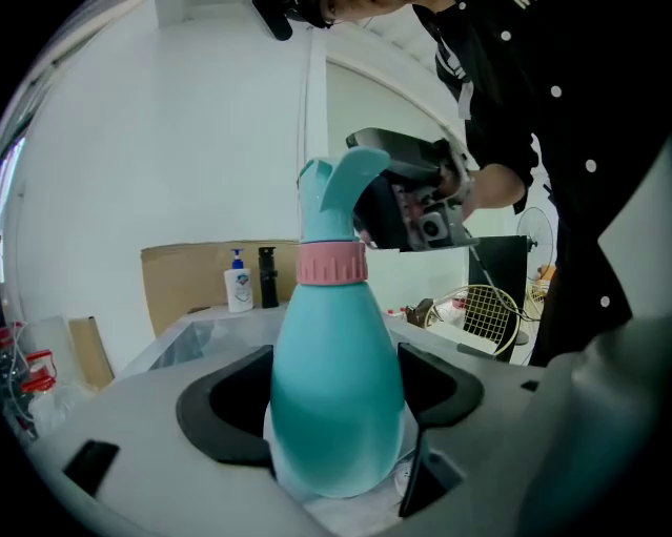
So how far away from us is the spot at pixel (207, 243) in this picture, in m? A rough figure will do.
~0.45 m
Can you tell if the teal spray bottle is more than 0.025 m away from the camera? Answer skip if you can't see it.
yes
